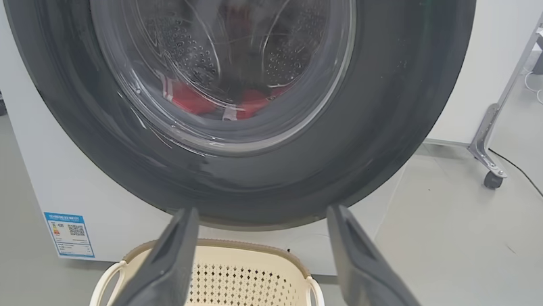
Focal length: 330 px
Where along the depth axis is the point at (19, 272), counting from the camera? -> Around 55.4 cm
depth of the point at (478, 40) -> Around 99.3 cm
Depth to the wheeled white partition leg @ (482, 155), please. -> Around 115.4 cm
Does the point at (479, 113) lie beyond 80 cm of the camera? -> Yes
